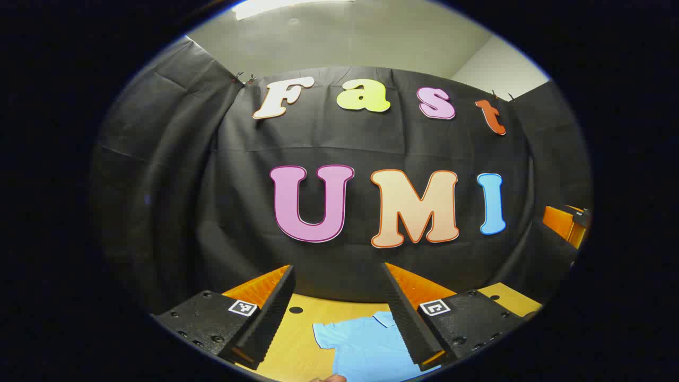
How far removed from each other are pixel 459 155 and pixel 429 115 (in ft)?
0.808

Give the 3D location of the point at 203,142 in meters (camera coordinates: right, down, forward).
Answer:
(-0.640, -0.280, 0.583)

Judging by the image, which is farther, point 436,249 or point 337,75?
point 337,75

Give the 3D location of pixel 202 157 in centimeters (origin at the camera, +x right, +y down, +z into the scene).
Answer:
(-63.7, -19.4, 59.2)

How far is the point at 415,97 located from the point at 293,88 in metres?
0.610

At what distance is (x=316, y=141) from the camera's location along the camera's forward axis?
2.001 ft

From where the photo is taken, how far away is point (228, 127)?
648 millimetres

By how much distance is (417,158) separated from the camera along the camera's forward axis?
575mm

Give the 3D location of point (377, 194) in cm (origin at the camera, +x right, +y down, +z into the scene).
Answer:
(13.0, 0.1, 54.8)

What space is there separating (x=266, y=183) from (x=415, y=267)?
64.8 centimetres

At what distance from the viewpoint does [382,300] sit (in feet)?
1.774

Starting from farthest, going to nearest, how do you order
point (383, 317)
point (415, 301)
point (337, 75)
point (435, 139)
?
point (337, 75), point (435, 139), point (383, 317), point (415, 301)

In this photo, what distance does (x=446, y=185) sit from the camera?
524mm

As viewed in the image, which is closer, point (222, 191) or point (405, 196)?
point (405, 196)

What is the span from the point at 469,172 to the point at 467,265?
0.421 metres

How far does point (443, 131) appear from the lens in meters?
0.593

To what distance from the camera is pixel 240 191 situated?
0.603m

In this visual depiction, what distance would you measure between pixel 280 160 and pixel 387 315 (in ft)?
2.544

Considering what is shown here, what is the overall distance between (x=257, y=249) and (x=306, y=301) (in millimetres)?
318

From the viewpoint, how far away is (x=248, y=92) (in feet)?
2.330

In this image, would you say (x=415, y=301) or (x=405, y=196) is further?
(x=405, y=196)

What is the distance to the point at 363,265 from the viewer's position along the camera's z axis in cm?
53.4

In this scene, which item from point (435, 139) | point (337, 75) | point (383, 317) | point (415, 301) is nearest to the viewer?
point (415, 301)
